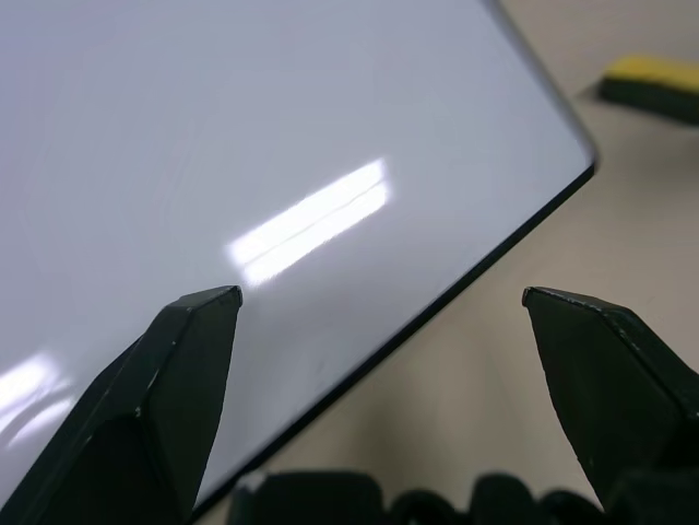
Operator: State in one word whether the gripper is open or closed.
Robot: Open
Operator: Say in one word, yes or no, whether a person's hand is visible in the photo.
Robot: No
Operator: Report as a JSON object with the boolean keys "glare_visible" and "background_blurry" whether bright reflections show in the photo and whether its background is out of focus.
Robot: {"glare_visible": true, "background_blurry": true}
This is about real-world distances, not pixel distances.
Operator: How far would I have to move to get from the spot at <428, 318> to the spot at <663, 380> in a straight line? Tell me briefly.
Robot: About 85 millimetres.
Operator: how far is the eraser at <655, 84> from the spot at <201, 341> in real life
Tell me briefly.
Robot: Straight line: 313 millimetres.
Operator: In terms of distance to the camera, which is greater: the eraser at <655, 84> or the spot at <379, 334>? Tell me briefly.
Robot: Farther: the eraser at <655, 84>
